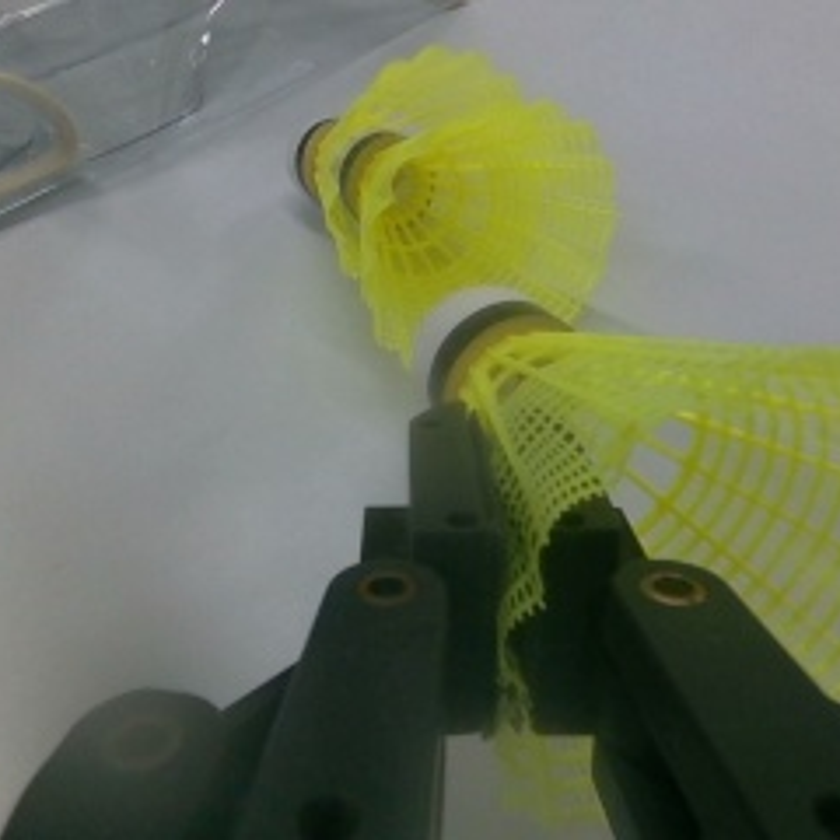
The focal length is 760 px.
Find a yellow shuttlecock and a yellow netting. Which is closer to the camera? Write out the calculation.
Yellow shuttlecock: pixel (456, 173), depth ≈ 20.4 cm
Yellow netting: pixel (789, 463), depth ≈ 11.7 cm
Comparison: 11.7 < 20.4
Answer: yellow netting
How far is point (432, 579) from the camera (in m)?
0.07
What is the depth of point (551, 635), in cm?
7.8
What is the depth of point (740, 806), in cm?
4.8
